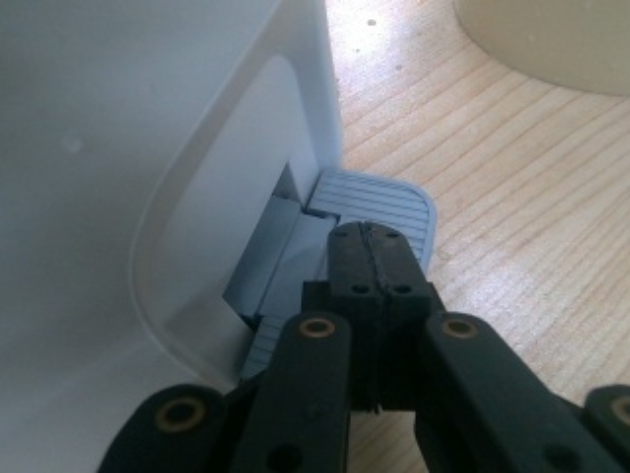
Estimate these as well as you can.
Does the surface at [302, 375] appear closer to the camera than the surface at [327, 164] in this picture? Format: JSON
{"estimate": true}
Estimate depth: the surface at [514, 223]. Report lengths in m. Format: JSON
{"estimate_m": 0.129}
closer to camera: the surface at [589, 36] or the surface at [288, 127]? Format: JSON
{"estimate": "surface at [288, 127]"}
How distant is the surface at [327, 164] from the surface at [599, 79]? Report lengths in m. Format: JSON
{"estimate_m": 0.099}
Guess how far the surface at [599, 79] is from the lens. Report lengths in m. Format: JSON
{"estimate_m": 0.145}
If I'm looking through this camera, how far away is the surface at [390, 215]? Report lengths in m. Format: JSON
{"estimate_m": 0.129}
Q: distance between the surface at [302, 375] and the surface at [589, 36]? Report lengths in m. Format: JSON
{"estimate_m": 0.145}
